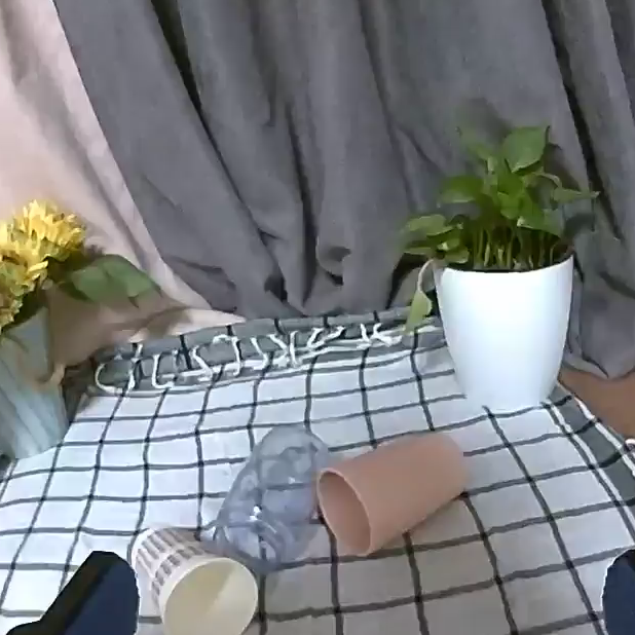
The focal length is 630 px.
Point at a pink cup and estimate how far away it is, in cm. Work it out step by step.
Position in the image: (385, 488)
Endpoints: (323, 516), (466, 468)
Apparent size = √((466 - 323)² + (516 - 468)²) = 151 px
Actual size ≈ 12.3 cm
Depth = focal length · actual size / apparent size = 630 · 12.3 / 151 = 51.3 cm
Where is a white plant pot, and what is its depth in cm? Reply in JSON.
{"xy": [505, 330], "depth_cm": 59.5}
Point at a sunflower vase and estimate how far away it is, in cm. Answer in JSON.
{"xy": [15, 397], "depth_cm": 63.6}
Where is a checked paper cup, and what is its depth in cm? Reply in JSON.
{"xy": [196, 586], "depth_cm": 40.1}
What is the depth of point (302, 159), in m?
0.698
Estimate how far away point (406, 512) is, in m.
0.474
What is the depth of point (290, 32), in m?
0.626
